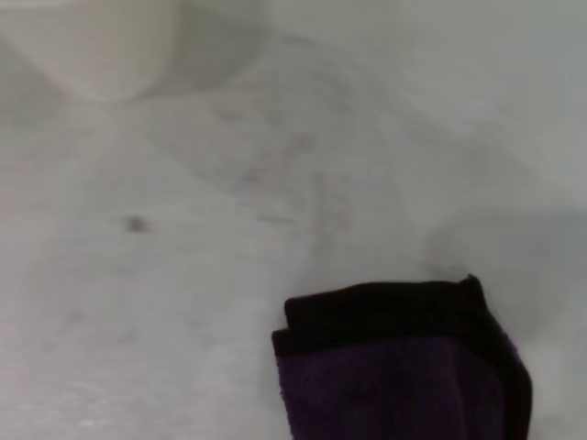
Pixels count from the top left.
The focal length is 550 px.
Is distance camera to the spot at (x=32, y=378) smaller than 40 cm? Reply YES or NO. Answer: YES
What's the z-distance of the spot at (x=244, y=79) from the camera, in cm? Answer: 23.3 cm
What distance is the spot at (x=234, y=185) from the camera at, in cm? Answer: 22.8 cm
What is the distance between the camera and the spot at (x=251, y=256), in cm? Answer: 22.8 cm
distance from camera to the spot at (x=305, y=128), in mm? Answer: 233 mm
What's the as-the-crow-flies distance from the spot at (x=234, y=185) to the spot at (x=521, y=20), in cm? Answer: 14.1 cm
